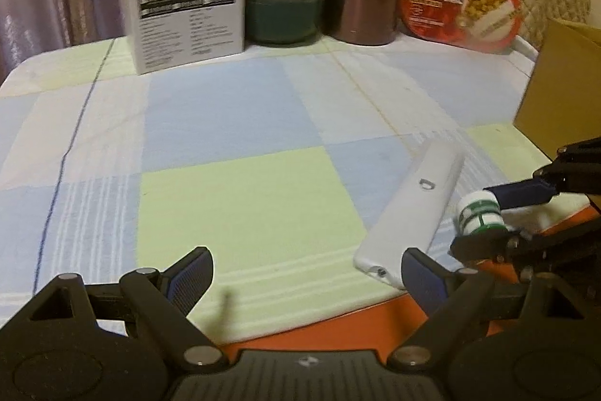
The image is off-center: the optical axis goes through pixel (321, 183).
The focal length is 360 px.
Measured from the camera, what are the coordinates of the long white remote control along x forward, y right, z up? Please use centimeters.
22.5, 6.5, -3.4

Along the camera axes (x forward, y right, z up), how far is the red food pack from the camera in each direction? Give signed values in centimeters.
47.3, 22.0, 24.6

